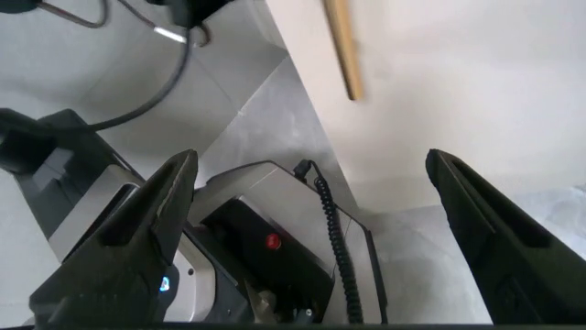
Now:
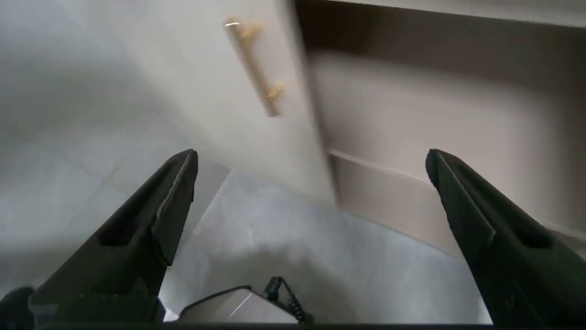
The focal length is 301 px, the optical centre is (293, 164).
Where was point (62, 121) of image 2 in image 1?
out of view
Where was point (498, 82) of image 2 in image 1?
out of view
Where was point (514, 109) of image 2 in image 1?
out of view
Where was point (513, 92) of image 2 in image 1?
out of view
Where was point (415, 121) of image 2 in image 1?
out of view
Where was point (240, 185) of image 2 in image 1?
[289, 72]
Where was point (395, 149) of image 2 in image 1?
out of view
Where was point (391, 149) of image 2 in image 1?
out of view
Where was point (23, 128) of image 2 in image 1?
out of view
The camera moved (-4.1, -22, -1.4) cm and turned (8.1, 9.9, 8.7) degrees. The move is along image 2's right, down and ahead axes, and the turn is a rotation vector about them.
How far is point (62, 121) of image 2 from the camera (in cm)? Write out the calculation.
Same point in image 1: out of view, so can't triangulate
Estimated depth ≈ 52.3 cm
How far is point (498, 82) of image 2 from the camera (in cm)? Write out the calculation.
Same point in image 1: out of view, so can't triangulate
Estimated depth ≈ 53.5 cm
